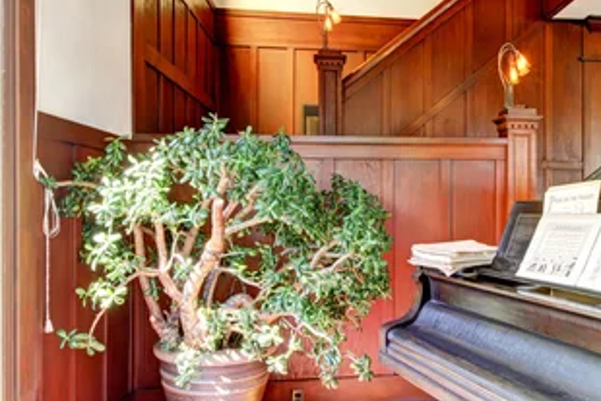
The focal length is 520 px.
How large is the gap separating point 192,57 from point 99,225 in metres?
2.30

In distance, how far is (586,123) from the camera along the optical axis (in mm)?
3918

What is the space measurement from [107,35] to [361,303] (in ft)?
5.68

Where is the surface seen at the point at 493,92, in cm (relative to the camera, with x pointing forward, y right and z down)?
(408, 161, -91)

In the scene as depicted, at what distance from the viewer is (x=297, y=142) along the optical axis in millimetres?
2869

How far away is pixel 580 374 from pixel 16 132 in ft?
6.31

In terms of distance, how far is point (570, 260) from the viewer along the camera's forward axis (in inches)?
52.9

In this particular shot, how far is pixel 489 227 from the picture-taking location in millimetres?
2838

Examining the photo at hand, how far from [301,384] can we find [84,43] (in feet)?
6.45

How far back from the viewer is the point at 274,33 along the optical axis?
201 inches

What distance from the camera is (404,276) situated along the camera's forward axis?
2.92 metres

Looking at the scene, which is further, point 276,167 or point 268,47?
point 268,47

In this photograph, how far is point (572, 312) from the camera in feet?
3.85

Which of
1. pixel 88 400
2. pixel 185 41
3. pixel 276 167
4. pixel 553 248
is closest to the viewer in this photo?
pixel 553 248

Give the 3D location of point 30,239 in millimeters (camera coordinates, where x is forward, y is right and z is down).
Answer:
(2055, -915, 139)

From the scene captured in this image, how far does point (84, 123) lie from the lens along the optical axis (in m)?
2.48

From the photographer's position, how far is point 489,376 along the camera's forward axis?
1.26 m

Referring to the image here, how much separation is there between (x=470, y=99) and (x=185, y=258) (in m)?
2.86

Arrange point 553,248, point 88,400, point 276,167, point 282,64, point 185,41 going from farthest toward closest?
1. point 282,64
2. point 185,41
3. point 88,400
4. point 276,167
5. point 553,248

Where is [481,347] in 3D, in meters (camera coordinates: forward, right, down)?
(1.45, 0.54, 0.44)

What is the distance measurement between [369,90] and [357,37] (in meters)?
1.16

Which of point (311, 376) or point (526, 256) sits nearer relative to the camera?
point (526, 256)

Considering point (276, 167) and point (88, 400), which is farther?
point (88, 400)
